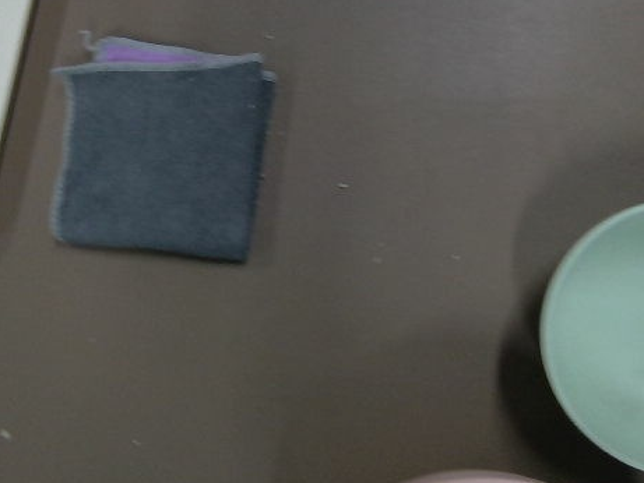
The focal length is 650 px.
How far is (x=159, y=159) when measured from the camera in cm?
39.1

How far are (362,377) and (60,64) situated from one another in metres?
0.274

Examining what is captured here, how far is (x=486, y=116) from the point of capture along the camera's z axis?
385 millimetres

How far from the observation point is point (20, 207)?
40.7cm

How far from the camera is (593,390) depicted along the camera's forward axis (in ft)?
1.163

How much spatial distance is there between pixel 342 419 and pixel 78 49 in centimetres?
28.5

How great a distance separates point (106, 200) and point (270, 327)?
0.126 m

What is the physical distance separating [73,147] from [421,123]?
0.215 meters

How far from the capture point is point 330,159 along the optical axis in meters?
0.392

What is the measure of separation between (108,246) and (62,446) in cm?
12.5

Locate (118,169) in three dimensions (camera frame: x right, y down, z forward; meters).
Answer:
(-0.125, -0.044, 0.392)

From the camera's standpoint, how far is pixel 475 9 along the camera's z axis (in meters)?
0.388

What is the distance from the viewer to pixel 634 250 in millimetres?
353

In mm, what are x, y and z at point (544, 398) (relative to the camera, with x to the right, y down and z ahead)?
(126, 89, 376)

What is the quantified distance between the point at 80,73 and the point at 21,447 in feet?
0.767

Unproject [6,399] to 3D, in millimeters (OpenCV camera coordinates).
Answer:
(-196, 98, 402)

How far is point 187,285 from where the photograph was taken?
0.396 meters

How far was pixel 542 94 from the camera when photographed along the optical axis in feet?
1.256
